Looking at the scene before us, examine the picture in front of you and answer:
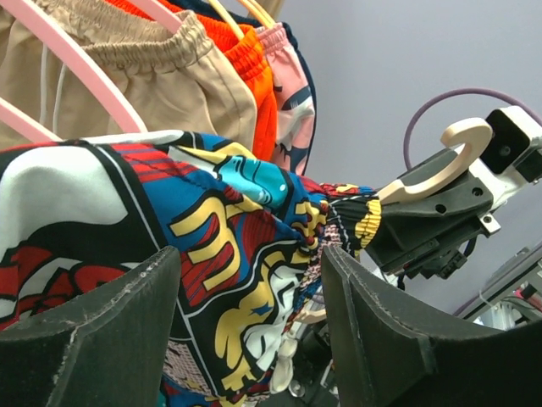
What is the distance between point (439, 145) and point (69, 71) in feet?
2.203

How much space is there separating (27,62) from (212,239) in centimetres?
35.6

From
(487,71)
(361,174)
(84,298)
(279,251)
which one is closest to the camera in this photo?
(84,298)

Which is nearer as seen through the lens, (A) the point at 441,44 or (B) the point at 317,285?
(B) the point at 317,285

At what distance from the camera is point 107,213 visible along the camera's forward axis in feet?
0.423

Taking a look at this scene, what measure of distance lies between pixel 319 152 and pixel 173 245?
76.1 cm

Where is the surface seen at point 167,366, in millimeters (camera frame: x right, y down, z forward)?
(-56, 88, 196)

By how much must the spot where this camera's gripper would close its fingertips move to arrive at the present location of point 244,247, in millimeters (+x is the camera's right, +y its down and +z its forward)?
(-5, 1, 30)

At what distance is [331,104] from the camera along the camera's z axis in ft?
2.698

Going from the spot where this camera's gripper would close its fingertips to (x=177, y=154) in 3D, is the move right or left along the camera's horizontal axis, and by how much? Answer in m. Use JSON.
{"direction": "left", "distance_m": 0.029}

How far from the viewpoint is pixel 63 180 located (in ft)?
0.384

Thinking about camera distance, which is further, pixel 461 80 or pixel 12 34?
pixel 461 80

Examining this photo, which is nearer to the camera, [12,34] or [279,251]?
[279,251]

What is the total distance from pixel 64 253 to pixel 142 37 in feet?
1.055

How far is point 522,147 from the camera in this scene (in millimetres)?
274

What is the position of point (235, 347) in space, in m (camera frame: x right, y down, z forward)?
(-0.021, 0.083, 0.210)

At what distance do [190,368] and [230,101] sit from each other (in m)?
0.285

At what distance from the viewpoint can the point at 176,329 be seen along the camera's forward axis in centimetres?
17.2

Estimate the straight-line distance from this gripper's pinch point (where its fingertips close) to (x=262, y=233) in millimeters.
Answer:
39

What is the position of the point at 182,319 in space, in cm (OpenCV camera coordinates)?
(-4.1, 5.4, 17.0)

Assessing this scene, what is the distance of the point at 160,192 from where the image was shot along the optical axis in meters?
0.136

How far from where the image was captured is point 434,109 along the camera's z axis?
28.84 inches

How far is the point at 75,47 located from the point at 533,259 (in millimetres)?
841

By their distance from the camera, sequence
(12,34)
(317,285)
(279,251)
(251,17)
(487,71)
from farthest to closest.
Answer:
(487,71)
(251,17)
(12,34)
(317,285)
(279,251)

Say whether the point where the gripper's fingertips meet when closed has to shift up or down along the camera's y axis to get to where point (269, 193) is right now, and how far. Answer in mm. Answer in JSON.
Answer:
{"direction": "up", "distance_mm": 25}

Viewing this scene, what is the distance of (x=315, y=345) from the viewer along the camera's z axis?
0.669m

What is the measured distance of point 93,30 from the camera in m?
0.388
